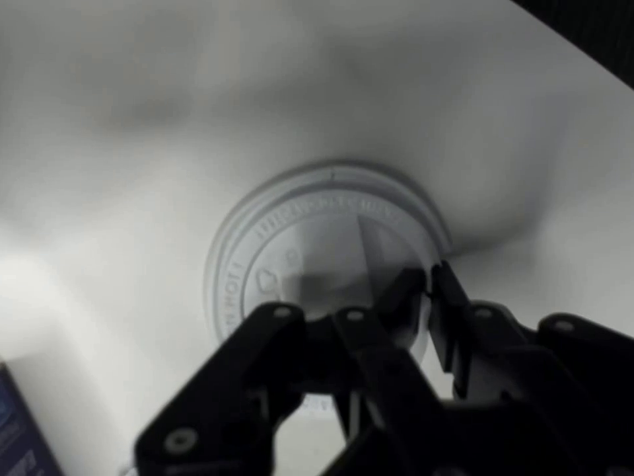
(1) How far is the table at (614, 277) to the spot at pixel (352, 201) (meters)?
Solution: 0.109 m.
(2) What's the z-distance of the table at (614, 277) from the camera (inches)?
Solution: 7.3 in.
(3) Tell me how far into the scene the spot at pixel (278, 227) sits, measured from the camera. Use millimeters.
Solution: 165 mm.
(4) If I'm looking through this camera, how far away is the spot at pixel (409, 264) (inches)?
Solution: 6.7 in.
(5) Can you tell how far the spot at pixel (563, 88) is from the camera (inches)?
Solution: 6.8 in.
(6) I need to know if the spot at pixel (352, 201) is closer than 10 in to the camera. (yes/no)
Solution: Yes.
